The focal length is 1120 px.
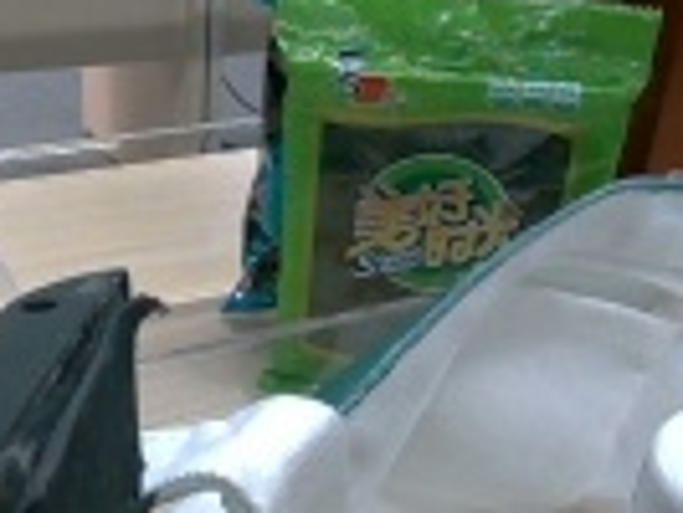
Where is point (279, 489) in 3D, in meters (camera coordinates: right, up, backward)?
(-0.009, -0.033, -0.158)

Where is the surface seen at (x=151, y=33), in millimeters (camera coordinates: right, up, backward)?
(-301, 354, -1780)

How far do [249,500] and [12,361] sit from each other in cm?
7.4

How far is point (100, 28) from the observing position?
1.74m

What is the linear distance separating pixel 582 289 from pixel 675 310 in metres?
0.03

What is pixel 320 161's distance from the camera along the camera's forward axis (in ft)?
1.18

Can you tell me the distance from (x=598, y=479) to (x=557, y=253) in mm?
89

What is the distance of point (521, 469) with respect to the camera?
0.30 m

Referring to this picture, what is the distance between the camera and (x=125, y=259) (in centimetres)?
51.3

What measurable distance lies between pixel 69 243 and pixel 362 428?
0.36 m

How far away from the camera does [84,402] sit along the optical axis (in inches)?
3.37

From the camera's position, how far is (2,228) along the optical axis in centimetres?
53.1

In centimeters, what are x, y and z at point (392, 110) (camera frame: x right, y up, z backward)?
(1.6, 4.5, -34.7)

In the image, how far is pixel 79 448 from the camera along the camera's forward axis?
0.08 metres

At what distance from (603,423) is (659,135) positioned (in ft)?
0.37

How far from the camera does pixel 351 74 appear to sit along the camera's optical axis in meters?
0.34

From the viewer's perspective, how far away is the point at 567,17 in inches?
13.40

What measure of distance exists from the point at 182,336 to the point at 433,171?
0.478ft
